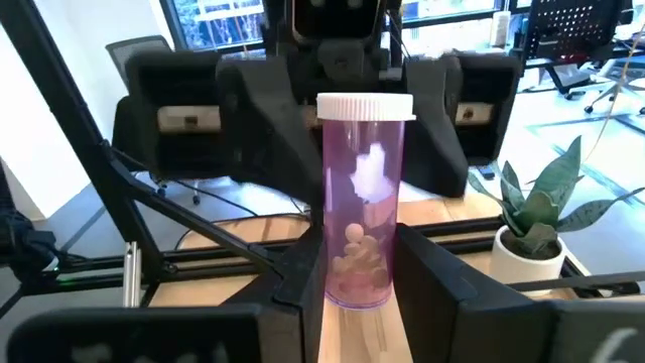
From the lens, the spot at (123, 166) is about 52.2 cm away.
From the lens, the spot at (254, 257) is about 61.0 cm away.
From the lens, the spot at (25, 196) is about 246.7 cm away.
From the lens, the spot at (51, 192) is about 265.1 cm away.
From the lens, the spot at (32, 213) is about 255.0 cm away.
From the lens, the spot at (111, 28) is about 270.5 cm away.
